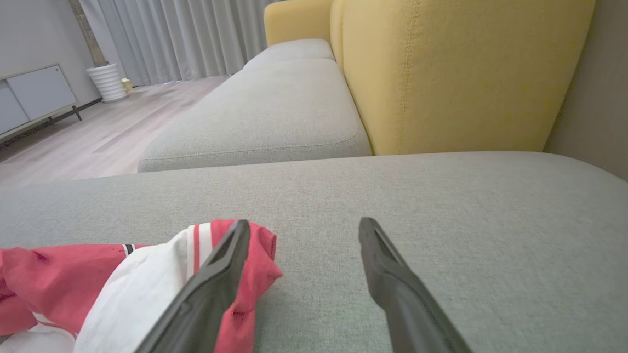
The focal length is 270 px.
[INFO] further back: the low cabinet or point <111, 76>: Point <111, 76>.
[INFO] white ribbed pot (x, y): <108, 80>
